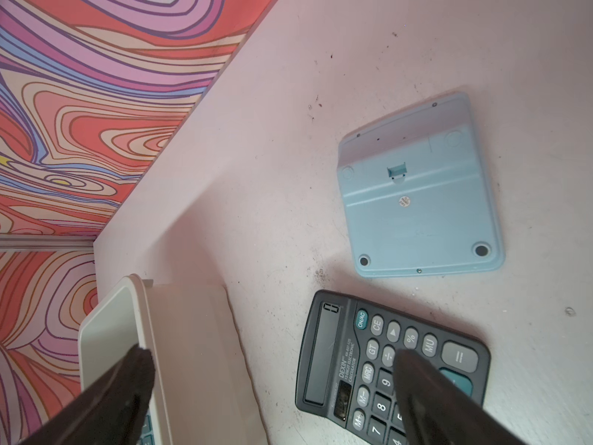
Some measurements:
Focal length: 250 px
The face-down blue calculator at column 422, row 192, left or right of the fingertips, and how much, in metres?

0.126 metres right

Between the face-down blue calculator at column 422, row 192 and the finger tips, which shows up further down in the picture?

the finger tips

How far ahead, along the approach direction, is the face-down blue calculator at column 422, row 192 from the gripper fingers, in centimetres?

14.5 centimetres

